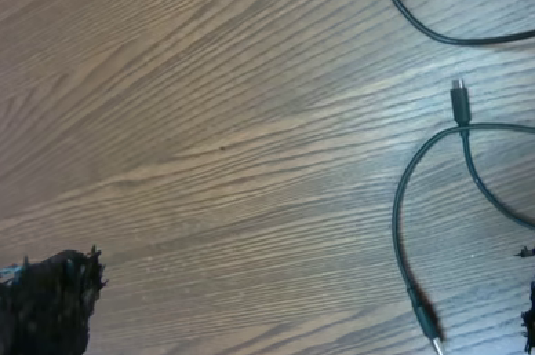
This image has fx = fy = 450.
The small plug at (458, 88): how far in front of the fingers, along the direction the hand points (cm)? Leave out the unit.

22.3

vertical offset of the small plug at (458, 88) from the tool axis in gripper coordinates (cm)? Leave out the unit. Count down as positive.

4.5

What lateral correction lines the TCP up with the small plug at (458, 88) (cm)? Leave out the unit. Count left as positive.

-9.7

